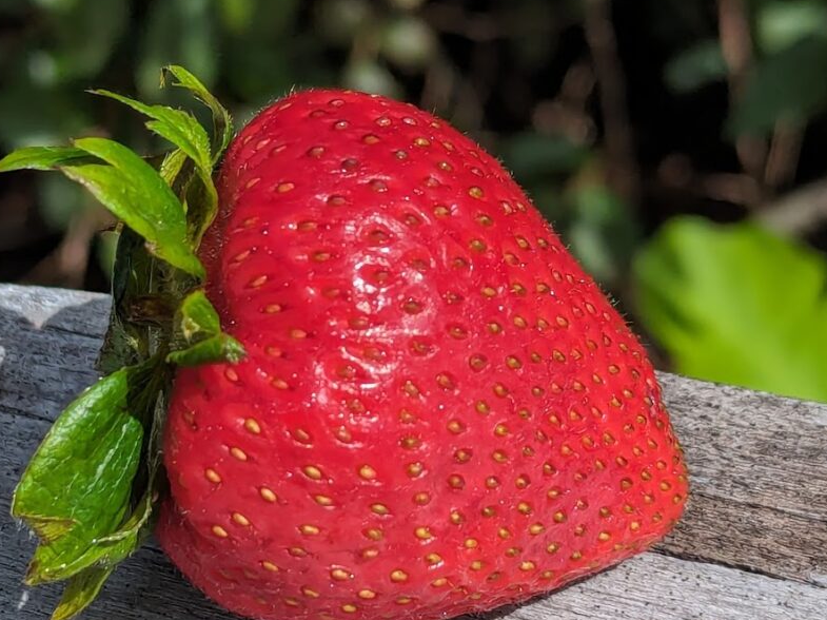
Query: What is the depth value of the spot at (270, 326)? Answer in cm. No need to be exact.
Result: about 12 cm
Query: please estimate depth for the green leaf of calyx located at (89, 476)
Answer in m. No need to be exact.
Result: about 0.12 m
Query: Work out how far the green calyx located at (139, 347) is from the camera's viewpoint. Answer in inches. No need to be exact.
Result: about 5 in
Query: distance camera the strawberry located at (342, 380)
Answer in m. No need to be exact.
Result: about 0.12 m
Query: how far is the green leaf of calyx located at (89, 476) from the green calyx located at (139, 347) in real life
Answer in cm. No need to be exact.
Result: about 1 cm
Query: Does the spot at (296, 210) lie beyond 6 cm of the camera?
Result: yes
